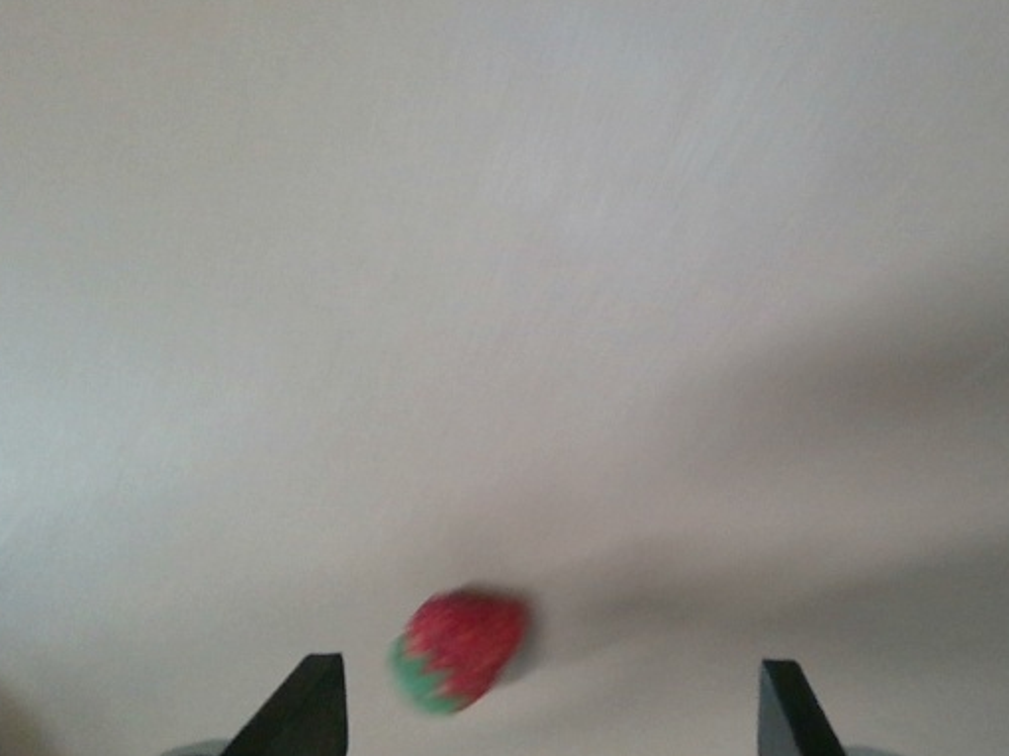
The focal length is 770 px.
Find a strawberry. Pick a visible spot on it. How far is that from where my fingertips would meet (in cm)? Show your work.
Where the fingertips would meet: pixel (558, 679), depth ≈ 16.4 cm
Strawberry: pixel (465, 634), depth ≈ 23.0 cm
Forward = object depth - fingertip depth = 23.0 - 16.4 = 6.6 cm
Right of the fingertips ≈ -3.2 cm
Down from the fingertips ≈ 1.0 cm
Total distance = √(forward² + right² + down²) = √(6.6² + (-3.2)² + 1.0²) = 7.4 cm
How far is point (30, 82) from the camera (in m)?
0.253
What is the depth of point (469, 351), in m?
0.224
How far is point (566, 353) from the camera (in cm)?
21.5
